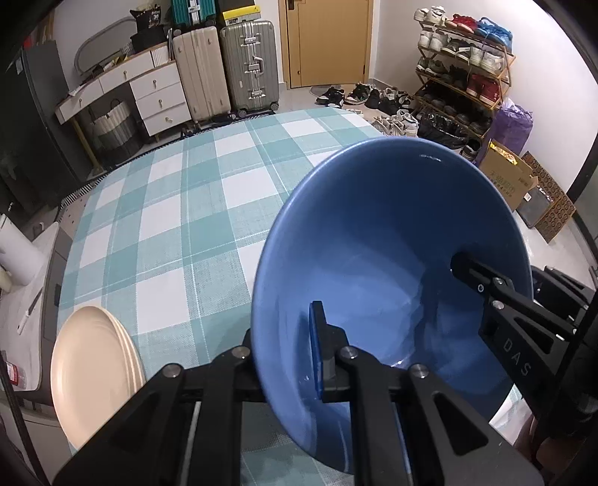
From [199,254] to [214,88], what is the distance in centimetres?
149.7

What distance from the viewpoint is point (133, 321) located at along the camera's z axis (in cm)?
22.0

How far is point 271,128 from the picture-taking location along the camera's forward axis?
1.465 feet

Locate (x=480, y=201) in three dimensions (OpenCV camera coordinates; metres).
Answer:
(0.113, -0.029, 0.106)

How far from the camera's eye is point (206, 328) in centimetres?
22.0

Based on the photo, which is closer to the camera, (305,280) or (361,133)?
(305,280)

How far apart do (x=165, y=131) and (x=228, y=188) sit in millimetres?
1566

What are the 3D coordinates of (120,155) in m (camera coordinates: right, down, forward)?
(-1.338, -0.705, 1.248)

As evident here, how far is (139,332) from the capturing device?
0.21 m

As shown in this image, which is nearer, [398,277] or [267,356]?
[267,356]

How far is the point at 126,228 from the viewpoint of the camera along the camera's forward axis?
305 mm

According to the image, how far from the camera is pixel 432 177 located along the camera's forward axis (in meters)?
0.11

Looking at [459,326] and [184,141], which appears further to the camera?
[184,141]

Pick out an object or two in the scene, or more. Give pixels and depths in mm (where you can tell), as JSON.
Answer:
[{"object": "bench", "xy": [179, 209], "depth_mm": 320}, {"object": "blue bowl", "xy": [392, 261], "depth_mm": 151}, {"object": "cream plates", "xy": [93, 369]}]

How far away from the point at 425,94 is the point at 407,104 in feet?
0.78

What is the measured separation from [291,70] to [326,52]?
400mm

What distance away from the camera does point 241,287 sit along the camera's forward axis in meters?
0.25

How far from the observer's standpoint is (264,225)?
29.3cm
